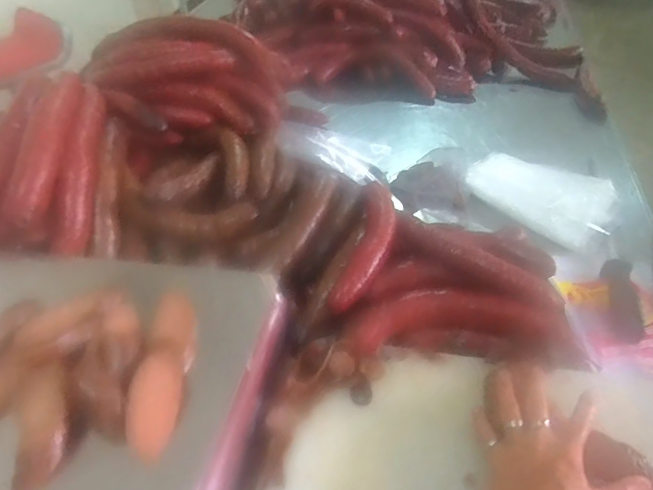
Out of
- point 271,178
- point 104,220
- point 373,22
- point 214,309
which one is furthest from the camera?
point 373,22

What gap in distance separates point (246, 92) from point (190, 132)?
0.11m

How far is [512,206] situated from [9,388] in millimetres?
655

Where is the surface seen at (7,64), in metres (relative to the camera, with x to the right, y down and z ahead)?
(-1.240, -0.706, 1.932)

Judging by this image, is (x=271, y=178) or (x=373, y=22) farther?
(x=373, y=22)

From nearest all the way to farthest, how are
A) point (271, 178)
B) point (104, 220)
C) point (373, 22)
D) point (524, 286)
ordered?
1. point (524, 286)
2. point (104, 220)
3. point (271, 178)
4. point (373, 22)

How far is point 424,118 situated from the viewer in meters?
0.96

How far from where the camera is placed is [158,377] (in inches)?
14.80

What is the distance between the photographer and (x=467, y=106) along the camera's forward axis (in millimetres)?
984

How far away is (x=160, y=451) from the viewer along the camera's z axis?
35.3 cm

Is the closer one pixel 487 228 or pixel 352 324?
pixel 352 324

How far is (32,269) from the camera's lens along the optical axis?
52.4 cm

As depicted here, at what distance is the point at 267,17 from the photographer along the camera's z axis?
112.9cm

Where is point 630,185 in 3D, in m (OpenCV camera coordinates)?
(0.514, -0.100, 0.743)

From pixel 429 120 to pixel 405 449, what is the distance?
0.70m

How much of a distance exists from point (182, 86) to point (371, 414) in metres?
0.57

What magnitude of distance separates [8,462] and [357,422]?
0.28 m

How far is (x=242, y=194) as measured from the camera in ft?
2.11

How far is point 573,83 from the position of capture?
39.47 inches

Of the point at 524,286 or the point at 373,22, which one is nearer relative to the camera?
the point at 524,286

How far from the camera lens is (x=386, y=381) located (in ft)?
1.62

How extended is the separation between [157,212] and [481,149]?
1.955 feet

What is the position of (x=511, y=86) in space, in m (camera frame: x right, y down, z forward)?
(0.436, -0.372, 1.059)
